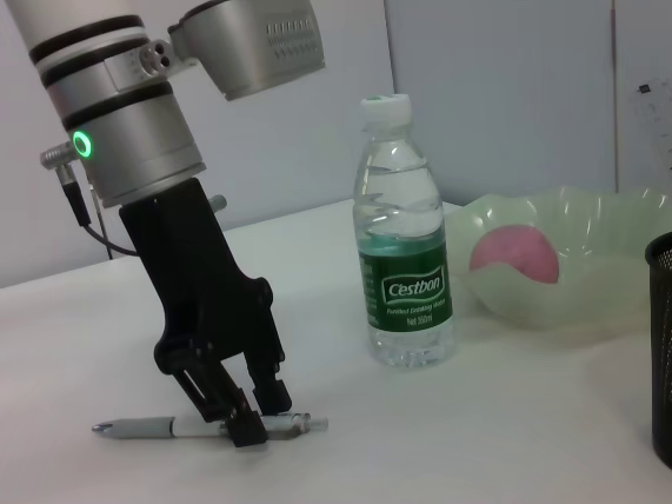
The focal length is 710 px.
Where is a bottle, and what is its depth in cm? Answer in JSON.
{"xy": [403, 249], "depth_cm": 44.8}
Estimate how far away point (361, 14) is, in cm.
90.8
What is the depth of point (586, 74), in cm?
64.8
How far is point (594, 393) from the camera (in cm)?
42.5
